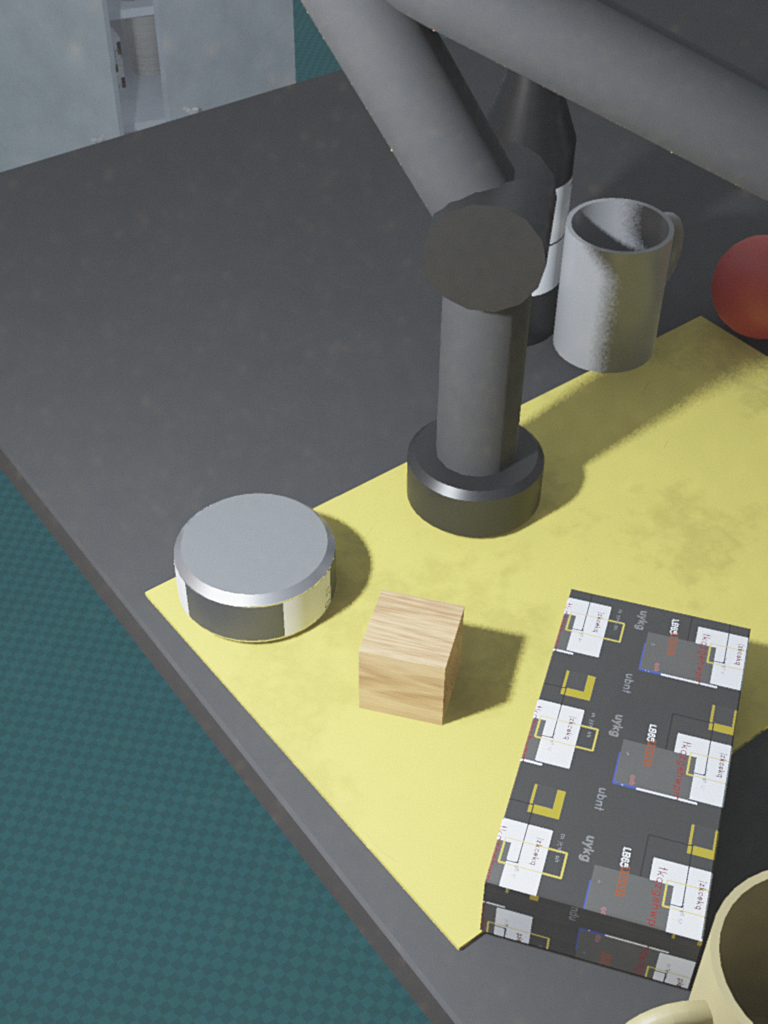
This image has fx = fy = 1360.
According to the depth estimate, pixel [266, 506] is 73.7 centimeters from the camera.
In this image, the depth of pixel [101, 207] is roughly 104.0 centimeters.
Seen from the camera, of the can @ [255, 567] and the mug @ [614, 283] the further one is the mug.
